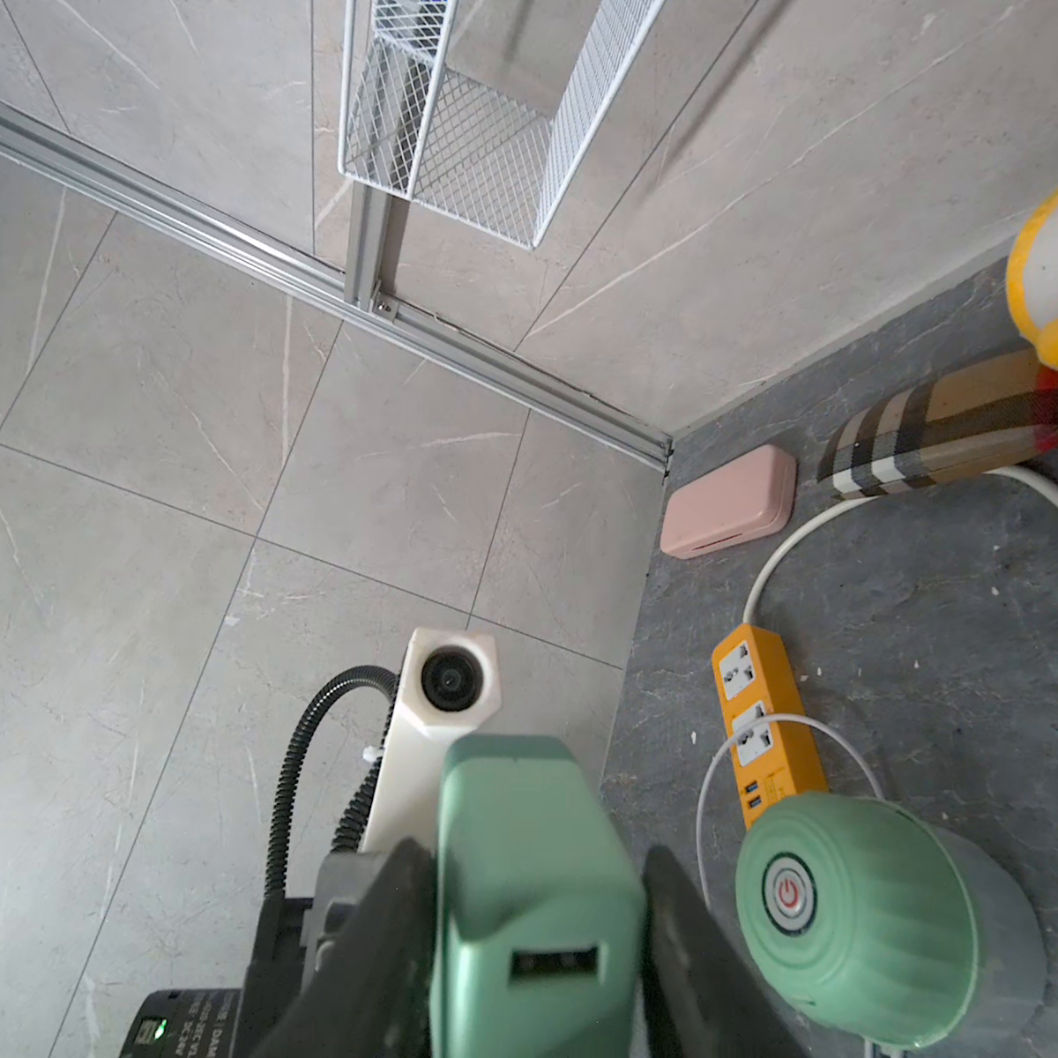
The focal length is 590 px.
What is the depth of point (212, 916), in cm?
56.5
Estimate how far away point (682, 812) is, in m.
0.502
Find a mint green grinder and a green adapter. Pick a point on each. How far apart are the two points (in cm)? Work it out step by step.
Mint green grinder: pixel (890, 927), depth ≈ 22.3 cm
Green adapter: pixel (543, 894), depth ≈ 7.5 cm
Gap across the image ≈ 16.4 cm
Depth gap = 22.3 - 7.5 = 14.8 cm
Total distance = sqrt(gap across the image^2 + depth gap^2) = sqrt(16.4^2 + 14.8^2) = 22.1 cm
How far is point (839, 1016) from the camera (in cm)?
22.3
